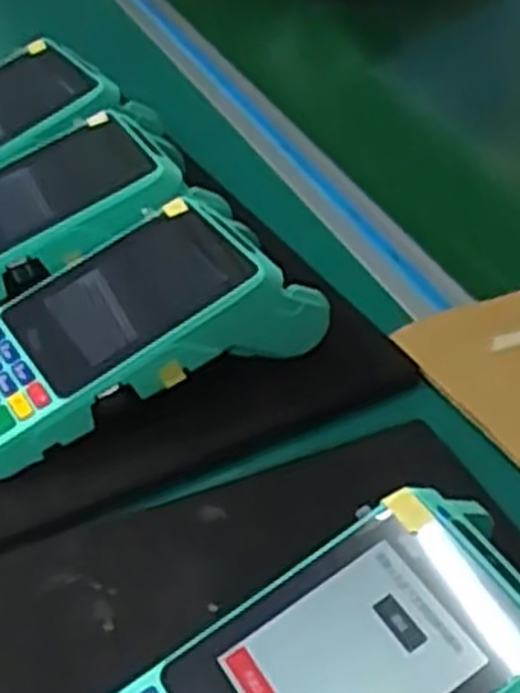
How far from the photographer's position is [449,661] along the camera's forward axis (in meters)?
0.275

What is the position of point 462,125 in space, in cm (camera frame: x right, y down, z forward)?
(20.8, -22.7, 96.4)

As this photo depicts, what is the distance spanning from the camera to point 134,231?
450 millimetres

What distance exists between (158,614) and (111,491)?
0.063 m

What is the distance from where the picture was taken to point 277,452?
1.366ft

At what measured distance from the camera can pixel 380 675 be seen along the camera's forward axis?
27.7cm

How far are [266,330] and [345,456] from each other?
68mm

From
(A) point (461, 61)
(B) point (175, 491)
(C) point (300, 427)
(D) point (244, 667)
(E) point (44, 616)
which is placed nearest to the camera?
(D) point (244, 667)

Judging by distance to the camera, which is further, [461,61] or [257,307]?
[461,61]

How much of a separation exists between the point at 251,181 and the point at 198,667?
69.3 centimetres

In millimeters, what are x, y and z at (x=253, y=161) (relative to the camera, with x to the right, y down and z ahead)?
(-6, -181, 926)

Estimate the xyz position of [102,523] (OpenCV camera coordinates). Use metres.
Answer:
(-0.063, 0.071, 0.378)

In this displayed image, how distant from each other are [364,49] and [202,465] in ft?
1.883

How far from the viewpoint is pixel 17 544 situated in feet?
1.206

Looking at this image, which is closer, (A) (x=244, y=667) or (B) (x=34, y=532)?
(A) (x=244, y=667)

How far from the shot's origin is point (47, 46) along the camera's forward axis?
58.9cm

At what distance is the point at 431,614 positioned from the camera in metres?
0.285

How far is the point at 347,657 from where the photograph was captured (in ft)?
0.932

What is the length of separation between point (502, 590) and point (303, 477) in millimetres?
125

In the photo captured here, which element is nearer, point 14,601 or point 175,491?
point 14,601

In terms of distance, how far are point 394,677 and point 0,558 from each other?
164 millimetres

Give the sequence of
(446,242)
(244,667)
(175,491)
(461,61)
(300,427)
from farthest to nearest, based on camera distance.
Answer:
(446,242)
(461,61)
(300,427)
(175,491)
(244,667)

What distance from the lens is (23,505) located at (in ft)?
1.261
